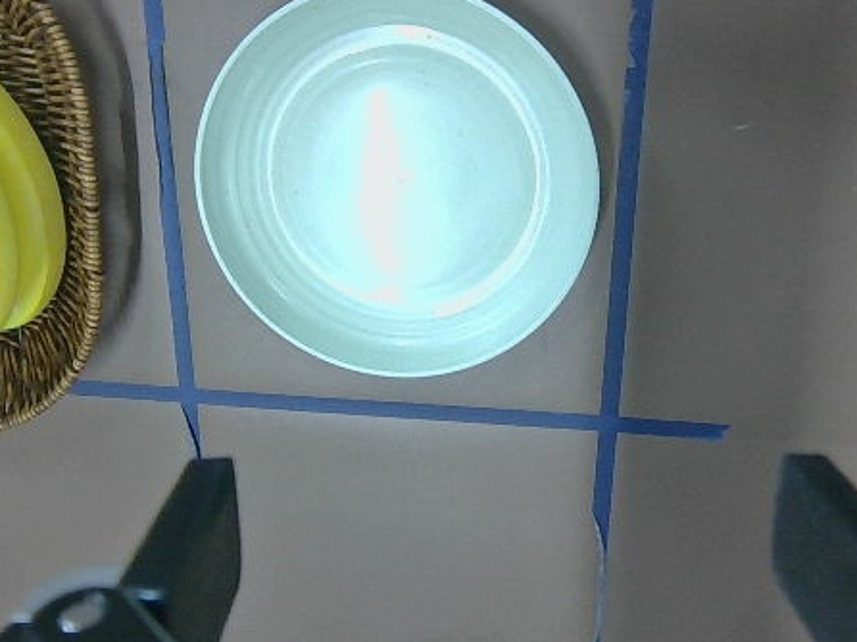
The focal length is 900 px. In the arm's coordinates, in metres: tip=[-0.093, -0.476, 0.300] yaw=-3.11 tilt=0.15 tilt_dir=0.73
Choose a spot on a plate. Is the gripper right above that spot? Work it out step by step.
Plate: at (396, 175)
Going straight down, the gripper lands at: (546, 163)
Error right in the image ≈ -0.074 m
Error up in the image ≈ -0.009 m
Image right, in the arm's axes = (cos(yaw), sin(yaw)) = (cos(-3.11), sin(-3.11)) = (-1.000, -0.032)
Image up, in the arm's axes = (-sin(yaw), cos(yaw)) = (0.032, -1.000)
Move = error right × image right + error up × image up = -0.074 × (-1.000, -0.032) + (-0.009) × (0.032, -1.000) = (0.074, 0.011) m
New position = tip + move = (-0.093, -0.476) + (0.074, 0.011) = (-0.019, -0.465) m
Distance to move = √(0.074² + 0.011²) = 0.075 m
Lined up (within 0.02 m)? 0.075 ≥ 0.02, so no
